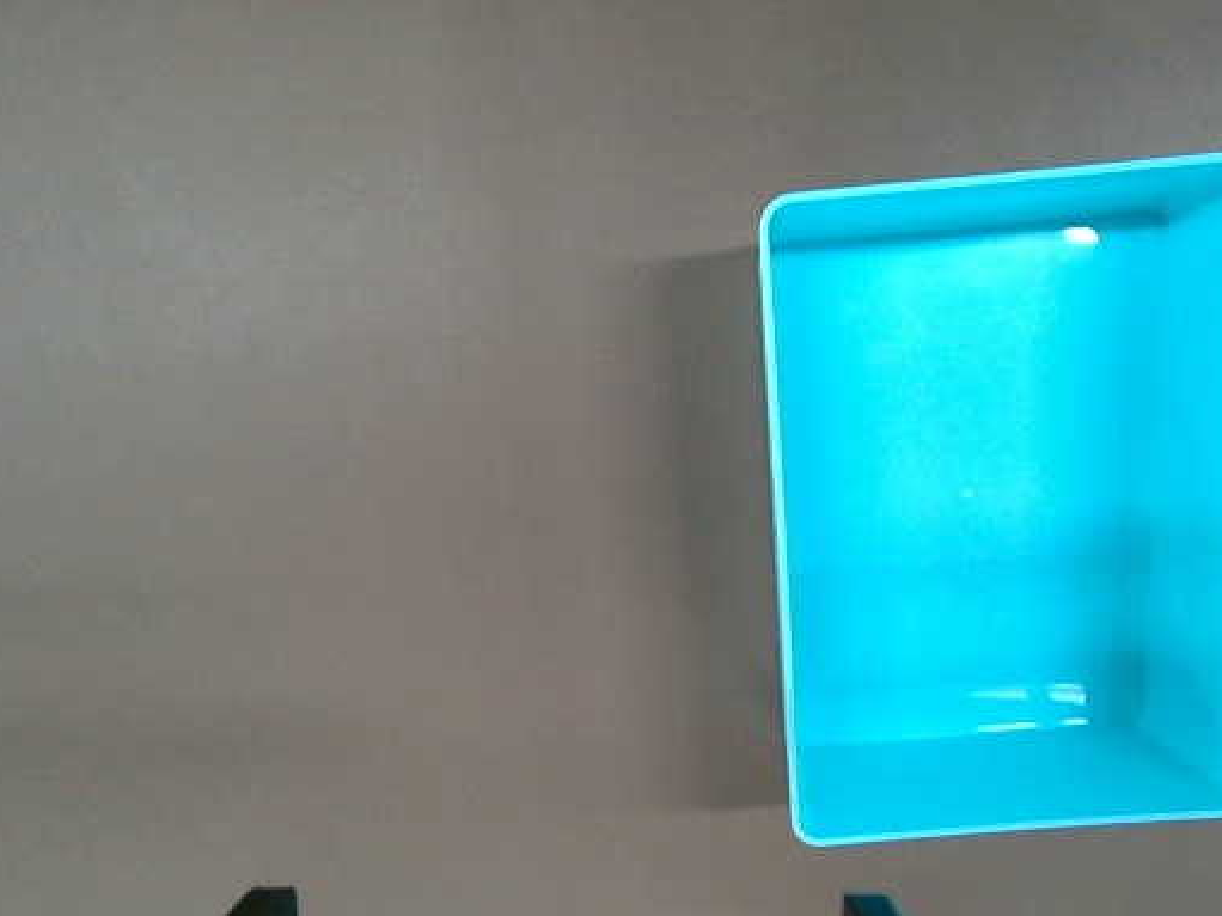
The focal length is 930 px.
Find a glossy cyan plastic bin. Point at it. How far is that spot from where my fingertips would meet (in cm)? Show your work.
Where the fingertips would meet: at (578, 914), depth: about 16.4 cm
Glossy cyan plastic bin: at (1029, 369), depth: about 52.0 cm
Ahead = object depth - fingertip depth = 52.0 - 16.4 = 35.6 cm
Right of the fingertips: about 23.1 cm
Down from the fingertips: about -17.7 cm
Straight-line distance = sqrt(ahead^2 + right^2 + down^2) = sqrt(35.6^2 + 23.1^2 + (-17.7)^2) = 46.0 cm
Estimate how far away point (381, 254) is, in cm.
51.6
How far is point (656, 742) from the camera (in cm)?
57.9
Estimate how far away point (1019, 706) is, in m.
0.565
